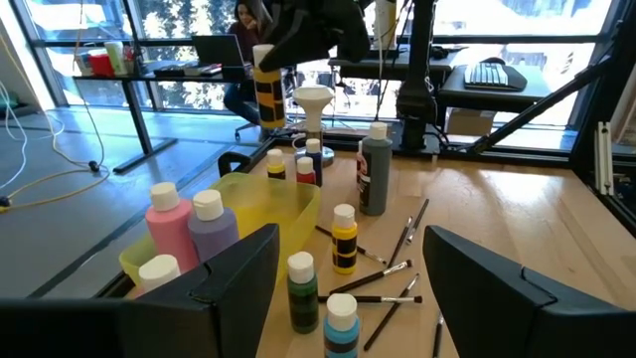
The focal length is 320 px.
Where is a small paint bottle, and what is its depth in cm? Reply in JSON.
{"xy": [301, 276], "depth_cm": 33.4}
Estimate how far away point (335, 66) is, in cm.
126.7
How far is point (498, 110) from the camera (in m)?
1.050
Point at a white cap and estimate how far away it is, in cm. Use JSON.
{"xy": [341, 301], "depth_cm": 28.9}
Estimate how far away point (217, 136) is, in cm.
327.6
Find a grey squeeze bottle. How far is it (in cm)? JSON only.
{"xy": [376, 143], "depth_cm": 52.0}
